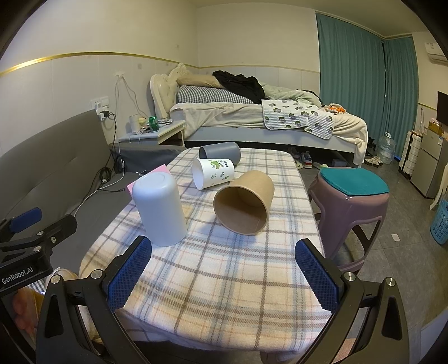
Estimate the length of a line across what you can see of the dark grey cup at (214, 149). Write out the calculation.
Actual size ≈ 11.1 cm
Opposite edges: (200, 146), (240, 155)
Size in the image = sqrt((240 - 200)^2 + (155 - 146)^2) = 41 px
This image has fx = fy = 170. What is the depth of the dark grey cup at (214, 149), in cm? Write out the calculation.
Depth = focal length * actual size / size in the image = 170 * 11.1 / 41 = 46.0 cm
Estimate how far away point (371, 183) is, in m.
0.47
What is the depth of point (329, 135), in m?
1.28
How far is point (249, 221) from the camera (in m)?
0.29
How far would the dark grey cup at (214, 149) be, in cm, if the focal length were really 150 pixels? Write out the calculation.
Depth = focal length * actual size / size in the image = 150 * 11.1 / 41 = 40.6 cm
